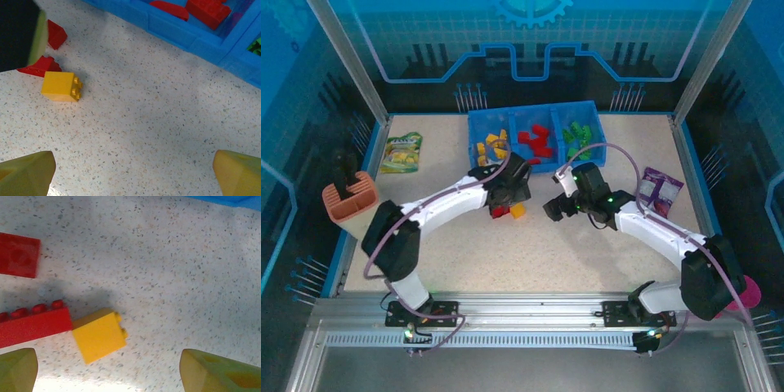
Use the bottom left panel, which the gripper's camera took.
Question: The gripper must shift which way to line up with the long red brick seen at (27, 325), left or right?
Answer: Left

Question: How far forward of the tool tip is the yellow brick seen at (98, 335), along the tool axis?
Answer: Approx. 5.9 cm

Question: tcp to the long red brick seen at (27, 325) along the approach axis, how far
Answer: Approx. 5.2 cm

